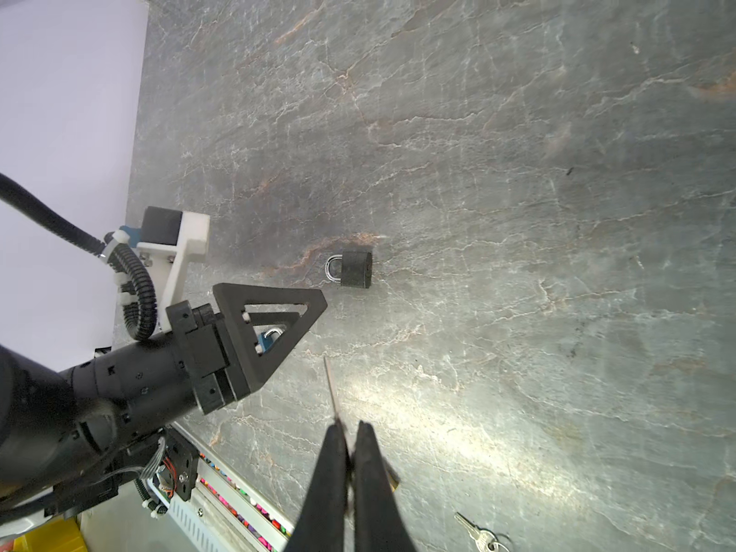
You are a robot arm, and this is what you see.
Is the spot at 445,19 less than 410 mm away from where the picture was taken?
yes

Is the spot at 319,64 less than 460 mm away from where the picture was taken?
yes

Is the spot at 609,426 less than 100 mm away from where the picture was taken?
no

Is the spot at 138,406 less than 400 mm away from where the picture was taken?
yes

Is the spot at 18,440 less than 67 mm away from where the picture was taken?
no

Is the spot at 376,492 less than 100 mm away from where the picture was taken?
yes

